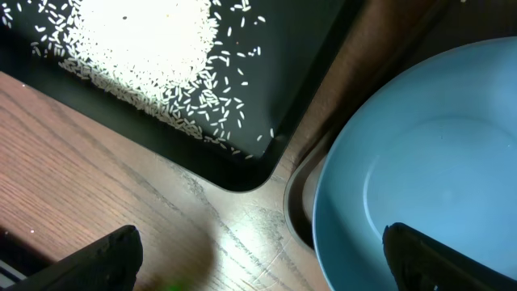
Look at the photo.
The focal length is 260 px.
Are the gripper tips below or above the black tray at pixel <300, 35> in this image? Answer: Below
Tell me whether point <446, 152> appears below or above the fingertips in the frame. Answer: Above
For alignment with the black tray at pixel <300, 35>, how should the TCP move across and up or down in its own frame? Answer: Right: 2.9 cm, up: 6.1 cm
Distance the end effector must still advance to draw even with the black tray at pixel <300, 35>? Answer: 12.9 cm
